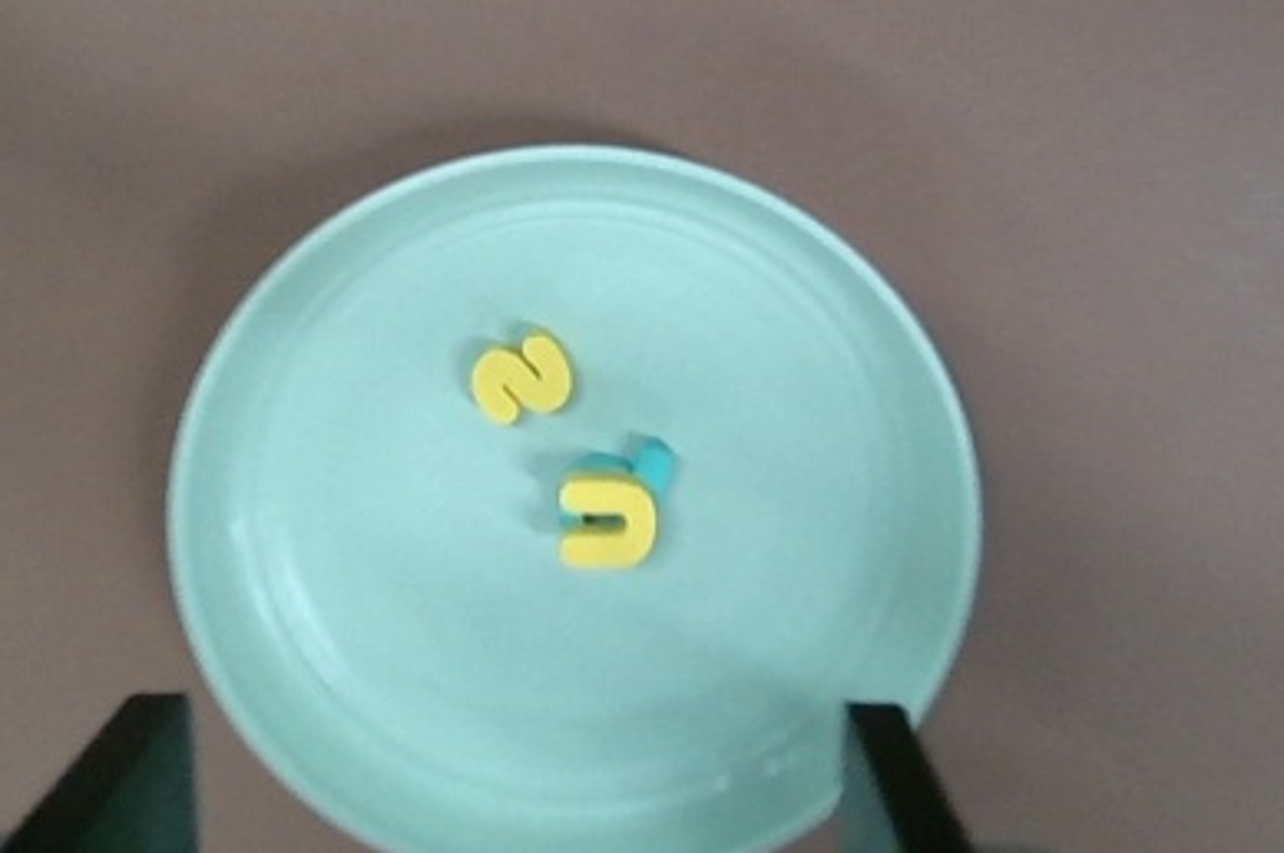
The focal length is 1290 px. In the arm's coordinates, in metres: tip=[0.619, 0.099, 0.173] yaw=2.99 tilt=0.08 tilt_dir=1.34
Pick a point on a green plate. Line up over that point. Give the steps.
Green plate: pixel (372, 702)
Going straight down, the gripper lands at: (564, 391)
Gap right in the image ≈ -0.053 m
Gap up in the image ≈ -0.087 m
Image right, in the arm's axes = (cos(yaw), sin(yaw)) = (cos(2.99), sin(2.99)) = (-0.989, 0.151)
Image up, in the arm's axes = (-sin(yaw), cos(yaw)) = (-0.151, -0.989)
Move = gap right × image right + gap up × image up = -0.053 × (-0.989, 0.151) + (-0.087) × (-0.151, -0.989) = (0.066, 0.078) m
Target = tip + move = (0.619, 0.099) + (0.066, 0.078) = (0.685, 0.177) m
Distance to move = √(0.066² + 0.078²) = 0.102 m
Lined up before moving (within 0.02 m)? 0.102 ≥ 0.02, so no
